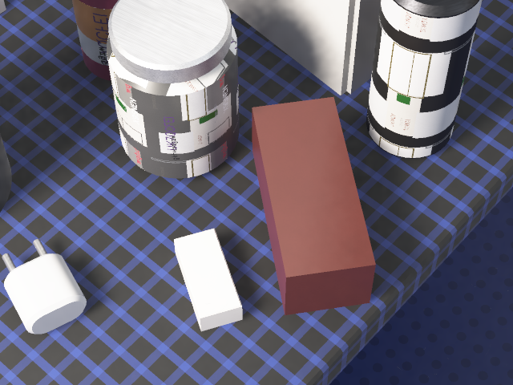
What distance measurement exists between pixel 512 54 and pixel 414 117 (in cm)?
12.1

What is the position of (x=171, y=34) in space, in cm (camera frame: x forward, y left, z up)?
(63.8, 4.6, 8.4)

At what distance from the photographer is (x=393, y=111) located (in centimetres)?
68.5

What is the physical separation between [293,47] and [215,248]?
15.9 cm

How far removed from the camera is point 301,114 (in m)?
0.686

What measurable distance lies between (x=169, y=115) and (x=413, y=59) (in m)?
0.136

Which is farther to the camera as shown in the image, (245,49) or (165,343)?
(245,49)

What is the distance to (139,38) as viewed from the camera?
637 mm

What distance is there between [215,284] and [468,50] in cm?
18.9

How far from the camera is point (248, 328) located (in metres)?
0.658

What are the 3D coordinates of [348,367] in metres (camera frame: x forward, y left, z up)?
(1.459, -0.113, -0.215)

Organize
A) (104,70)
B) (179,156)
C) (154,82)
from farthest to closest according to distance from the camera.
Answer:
(104,70)
(179,156)
(154,82)

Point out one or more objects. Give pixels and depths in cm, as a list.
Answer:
- jar (175,83): 63.9 cm

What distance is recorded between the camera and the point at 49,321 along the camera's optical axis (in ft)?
2.119

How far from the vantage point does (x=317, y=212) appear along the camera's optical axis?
649 millimetres

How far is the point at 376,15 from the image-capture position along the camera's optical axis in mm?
705

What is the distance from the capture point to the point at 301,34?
738 mm
